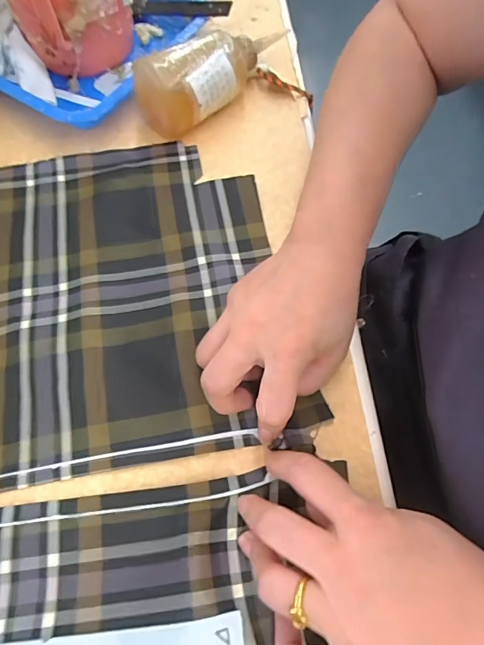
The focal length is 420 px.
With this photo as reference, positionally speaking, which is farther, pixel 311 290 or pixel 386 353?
pixel 386 353

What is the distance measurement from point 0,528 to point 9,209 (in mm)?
250

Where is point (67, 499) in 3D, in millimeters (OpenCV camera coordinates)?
(-109, 110, 259)

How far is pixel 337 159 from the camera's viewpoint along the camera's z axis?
272 mm

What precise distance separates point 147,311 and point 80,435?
9.9 centimetres

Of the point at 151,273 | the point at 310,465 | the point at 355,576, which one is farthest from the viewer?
the point at 151,273

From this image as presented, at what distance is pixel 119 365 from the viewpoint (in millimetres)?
295

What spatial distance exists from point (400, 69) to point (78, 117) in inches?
10.44

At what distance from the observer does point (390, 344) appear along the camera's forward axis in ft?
1.082

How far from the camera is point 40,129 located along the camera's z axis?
0.389m

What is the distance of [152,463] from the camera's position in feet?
0.886

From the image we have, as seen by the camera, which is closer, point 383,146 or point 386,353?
point 383,146

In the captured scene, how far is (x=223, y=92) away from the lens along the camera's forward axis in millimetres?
370

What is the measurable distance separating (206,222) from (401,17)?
0.640 feet

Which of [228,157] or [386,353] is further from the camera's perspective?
[228,157]

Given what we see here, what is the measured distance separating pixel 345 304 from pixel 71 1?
0.354 m

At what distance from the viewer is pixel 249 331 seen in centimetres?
24.5

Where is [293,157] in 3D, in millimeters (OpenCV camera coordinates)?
(46, -152, 377)

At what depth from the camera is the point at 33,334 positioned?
302 millimetres

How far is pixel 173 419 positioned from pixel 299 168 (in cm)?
24.3

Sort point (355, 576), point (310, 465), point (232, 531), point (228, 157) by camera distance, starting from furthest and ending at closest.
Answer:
point (228, 157), point (232, 531), point (310, 465), point (355, 576)

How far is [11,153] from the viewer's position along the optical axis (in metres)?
0.374

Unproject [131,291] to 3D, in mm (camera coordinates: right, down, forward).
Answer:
(-87, -25, 322)
